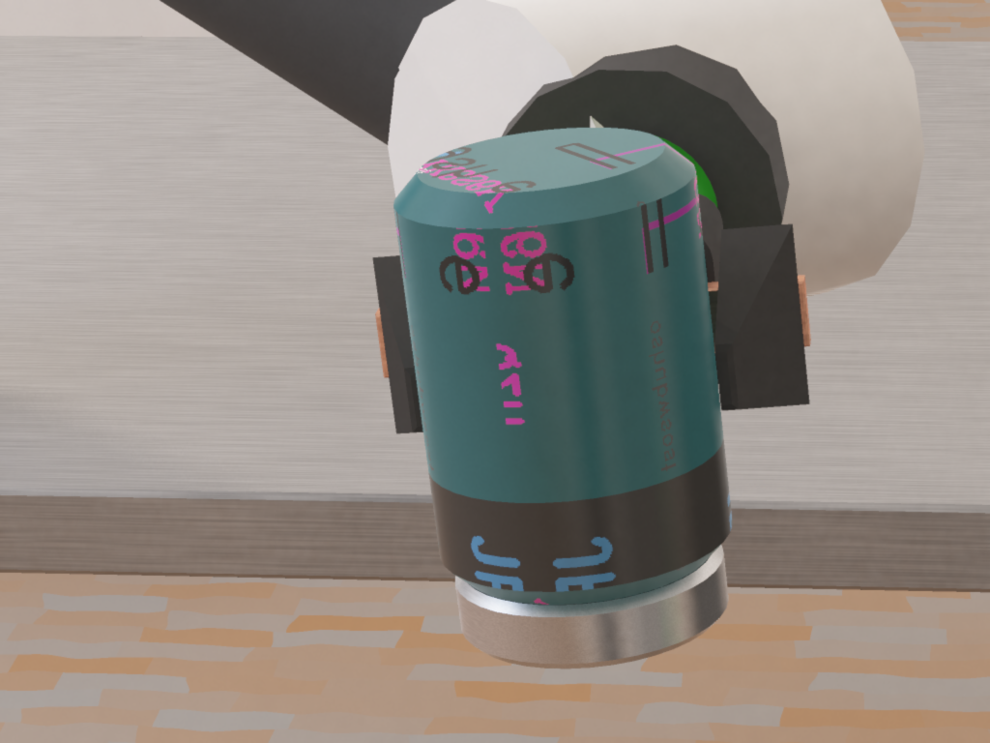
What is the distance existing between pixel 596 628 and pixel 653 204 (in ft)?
0.31

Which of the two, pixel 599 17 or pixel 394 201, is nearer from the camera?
pixel 394 201

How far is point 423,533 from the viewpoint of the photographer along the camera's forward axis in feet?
3.50

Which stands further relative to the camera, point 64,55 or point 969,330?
point 64,55

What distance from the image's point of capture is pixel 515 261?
69.2cm

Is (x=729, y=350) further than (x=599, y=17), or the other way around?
(x=599, y=17)

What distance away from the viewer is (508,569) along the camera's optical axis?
0.72 metres

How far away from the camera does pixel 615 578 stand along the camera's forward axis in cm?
71.2

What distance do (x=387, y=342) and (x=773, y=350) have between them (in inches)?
3.61

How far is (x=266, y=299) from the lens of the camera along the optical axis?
4.145 feet

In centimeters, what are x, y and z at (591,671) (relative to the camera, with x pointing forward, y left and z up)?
(260.5, -7.6, -23.6)

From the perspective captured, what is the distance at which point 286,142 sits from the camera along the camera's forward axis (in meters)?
1.48

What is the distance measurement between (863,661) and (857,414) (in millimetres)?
1511

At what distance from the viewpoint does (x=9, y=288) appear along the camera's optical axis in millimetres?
1281

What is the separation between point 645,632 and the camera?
721 millimetres

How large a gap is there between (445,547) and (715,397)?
0.07 meters

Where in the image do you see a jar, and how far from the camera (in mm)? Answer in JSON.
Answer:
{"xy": [568, 393], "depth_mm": 700}

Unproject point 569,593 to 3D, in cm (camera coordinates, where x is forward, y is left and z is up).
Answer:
(71.4, -1.6, -4.8)
